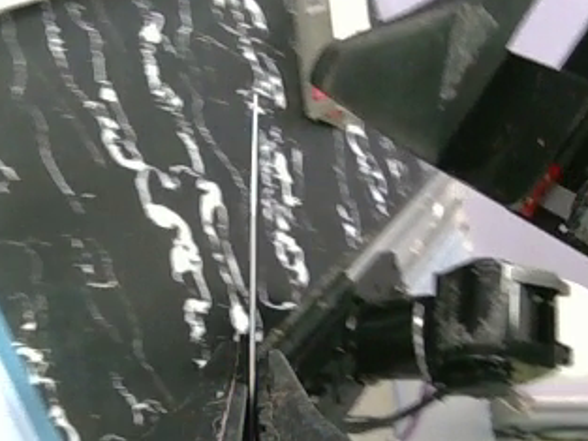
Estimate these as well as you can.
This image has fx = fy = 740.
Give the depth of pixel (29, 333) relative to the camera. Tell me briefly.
The camera sees pixel (29, 333) at a depth of 31.4cm.
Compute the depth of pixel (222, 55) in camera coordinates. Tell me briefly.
From the lens, pixel (222, 55) is about 47.2cm away.
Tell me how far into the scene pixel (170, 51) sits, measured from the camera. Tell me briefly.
In camera coordinates, pixel (170, 51) has a depth of 42.9cm.
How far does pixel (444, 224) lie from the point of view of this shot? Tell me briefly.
The depth of pixel (444, 224) is 76.7cm.
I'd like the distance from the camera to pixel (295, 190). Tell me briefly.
The depth of pixel (295, 190) is 52.5cm.
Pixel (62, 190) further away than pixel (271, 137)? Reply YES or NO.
NO.
